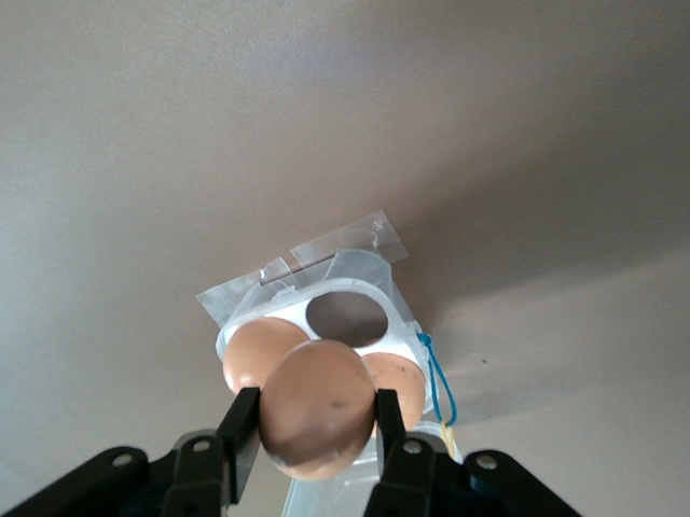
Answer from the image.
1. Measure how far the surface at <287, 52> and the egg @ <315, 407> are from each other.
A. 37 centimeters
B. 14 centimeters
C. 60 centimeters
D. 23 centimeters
B.
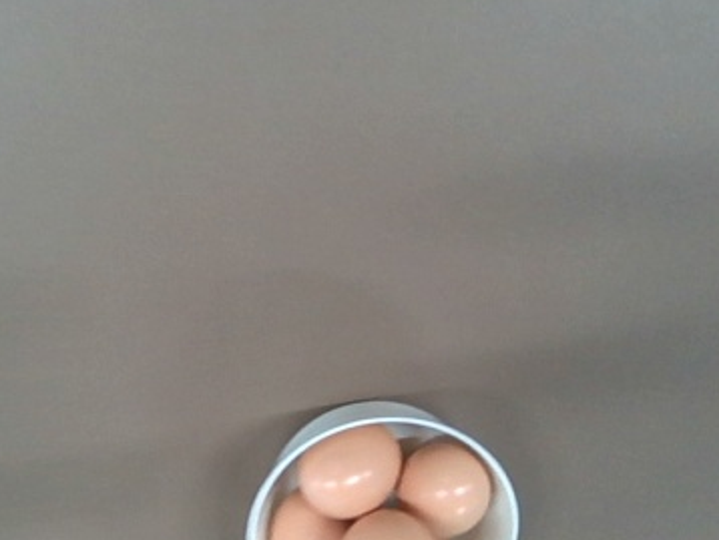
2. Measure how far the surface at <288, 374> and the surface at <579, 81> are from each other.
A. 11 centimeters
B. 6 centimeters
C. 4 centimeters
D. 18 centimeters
D.
